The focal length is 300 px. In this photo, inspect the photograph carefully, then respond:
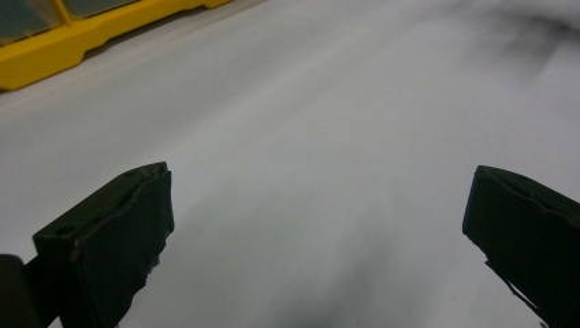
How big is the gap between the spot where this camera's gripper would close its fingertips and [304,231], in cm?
6.0

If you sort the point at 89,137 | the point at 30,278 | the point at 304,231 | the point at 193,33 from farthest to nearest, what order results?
the point at 193,33, the point at 89,137, the point at 304,231, the point at 30,278

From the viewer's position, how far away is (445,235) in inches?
6.67

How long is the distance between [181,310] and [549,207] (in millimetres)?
141

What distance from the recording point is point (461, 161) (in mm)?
205

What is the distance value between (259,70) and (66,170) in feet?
0.513

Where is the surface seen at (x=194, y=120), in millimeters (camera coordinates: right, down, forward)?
(-66, -30, 210)

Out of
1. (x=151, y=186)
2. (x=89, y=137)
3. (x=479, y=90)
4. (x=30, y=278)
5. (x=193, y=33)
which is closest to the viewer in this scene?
(x=30, y=278)

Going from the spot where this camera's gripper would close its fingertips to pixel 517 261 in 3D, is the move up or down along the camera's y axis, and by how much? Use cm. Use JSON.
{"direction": "down", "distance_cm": 1.8}

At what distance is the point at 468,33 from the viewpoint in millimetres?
322

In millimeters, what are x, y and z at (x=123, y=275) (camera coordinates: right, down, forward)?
(-37, 25, 66)

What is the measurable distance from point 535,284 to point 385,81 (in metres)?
0.213

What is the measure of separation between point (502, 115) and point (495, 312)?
16.4 centimetres

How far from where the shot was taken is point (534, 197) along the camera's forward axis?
0.227ft

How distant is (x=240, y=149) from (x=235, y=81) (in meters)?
0.073

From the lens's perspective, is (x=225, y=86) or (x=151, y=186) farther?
(x=225, y=86)

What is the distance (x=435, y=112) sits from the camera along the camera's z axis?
0.771 feet

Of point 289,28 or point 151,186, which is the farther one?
point 289,28

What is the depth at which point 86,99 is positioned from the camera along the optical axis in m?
0.216

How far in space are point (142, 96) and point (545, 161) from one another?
0.982 feet

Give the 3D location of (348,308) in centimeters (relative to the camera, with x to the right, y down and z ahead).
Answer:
(2.9, 7.0, 14.1)

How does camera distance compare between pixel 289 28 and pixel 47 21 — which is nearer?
pixel 47 21

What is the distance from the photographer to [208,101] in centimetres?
22.3

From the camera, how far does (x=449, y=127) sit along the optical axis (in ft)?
0.741

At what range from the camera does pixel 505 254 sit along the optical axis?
3.00 inches

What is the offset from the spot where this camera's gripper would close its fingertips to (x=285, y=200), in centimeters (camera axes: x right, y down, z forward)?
(-1.3, 1.5, 6.3)

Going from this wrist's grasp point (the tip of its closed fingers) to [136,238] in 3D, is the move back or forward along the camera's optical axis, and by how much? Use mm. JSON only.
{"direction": "back", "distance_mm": 42}
